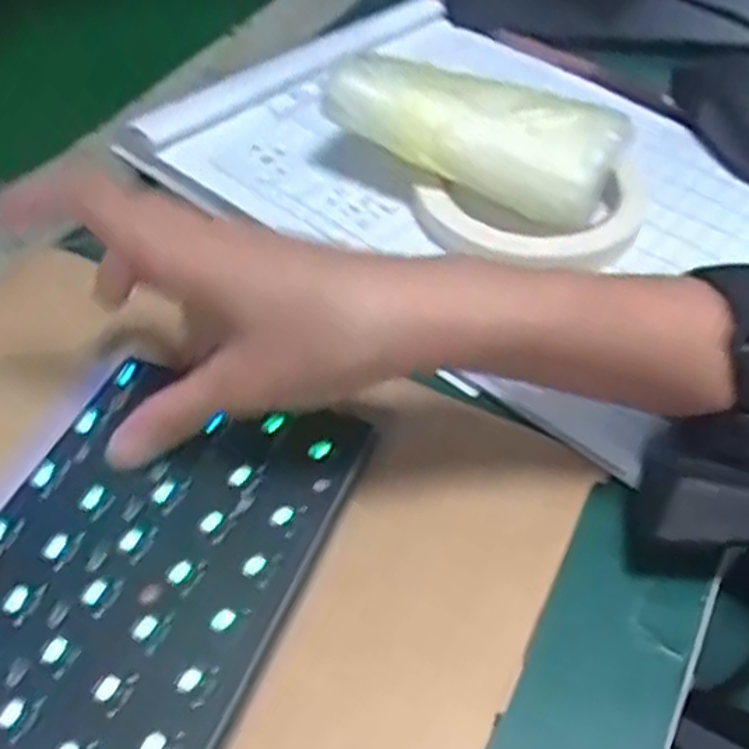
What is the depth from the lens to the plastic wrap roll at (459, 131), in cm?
39.8
